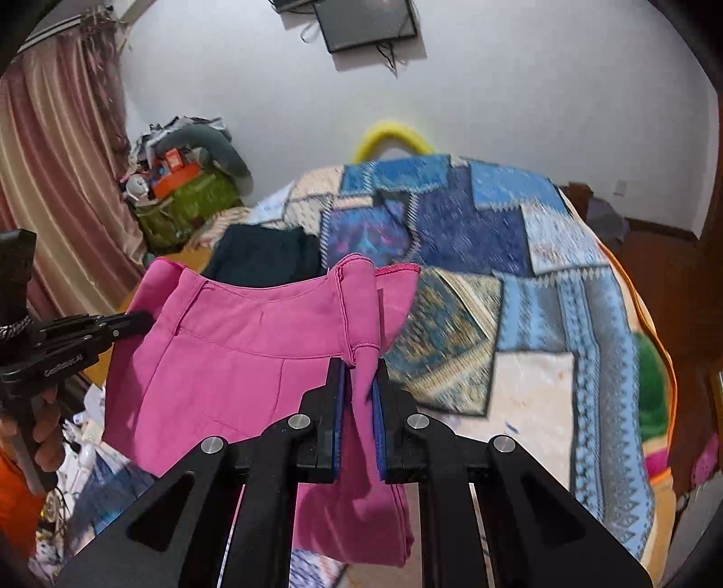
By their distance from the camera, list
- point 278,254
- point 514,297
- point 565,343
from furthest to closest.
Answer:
point 278,254
point 514,297
point 565,343

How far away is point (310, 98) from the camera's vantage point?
1.110 meters

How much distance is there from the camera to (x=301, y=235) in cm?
44.3

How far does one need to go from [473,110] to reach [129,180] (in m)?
2.056

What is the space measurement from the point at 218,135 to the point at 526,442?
68.84 inches

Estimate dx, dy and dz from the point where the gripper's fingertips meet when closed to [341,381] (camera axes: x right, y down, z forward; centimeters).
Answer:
(-0.5, -0.6, -2.8)

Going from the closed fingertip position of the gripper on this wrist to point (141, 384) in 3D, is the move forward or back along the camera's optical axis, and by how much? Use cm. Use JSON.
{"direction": "forward", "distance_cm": 2.8}

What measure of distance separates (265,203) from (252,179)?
1.074m

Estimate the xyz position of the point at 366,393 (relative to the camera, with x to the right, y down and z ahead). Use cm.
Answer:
(0.5, 3.7, 10.6)

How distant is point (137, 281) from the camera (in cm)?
137.7

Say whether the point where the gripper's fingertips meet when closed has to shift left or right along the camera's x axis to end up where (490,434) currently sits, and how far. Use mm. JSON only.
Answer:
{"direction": "right", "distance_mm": 128}

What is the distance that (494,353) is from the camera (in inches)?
10.96

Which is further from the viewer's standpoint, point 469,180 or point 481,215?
point 469,180

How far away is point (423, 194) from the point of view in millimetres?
522

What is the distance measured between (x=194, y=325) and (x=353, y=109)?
4.339 ft

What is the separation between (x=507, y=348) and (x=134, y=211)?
2.073 meters

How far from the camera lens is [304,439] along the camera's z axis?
0.072m

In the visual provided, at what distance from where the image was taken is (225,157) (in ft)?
4.395

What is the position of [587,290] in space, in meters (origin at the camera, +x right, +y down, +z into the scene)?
(0.301, -0.012, 0.265)

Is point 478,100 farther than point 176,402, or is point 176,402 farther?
point 478,100

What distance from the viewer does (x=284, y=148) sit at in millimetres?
1354

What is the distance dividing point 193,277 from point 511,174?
0.602 metres

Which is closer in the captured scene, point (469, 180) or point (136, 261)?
point (469, 180)

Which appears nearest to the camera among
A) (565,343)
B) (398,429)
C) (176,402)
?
(398,429)

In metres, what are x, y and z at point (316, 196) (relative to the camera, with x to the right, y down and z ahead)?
(-0.087, -0.243, 0.619)

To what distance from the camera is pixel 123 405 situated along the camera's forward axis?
0.507ft

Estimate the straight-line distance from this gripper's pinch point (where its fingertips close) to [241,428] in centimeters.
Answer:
7.4
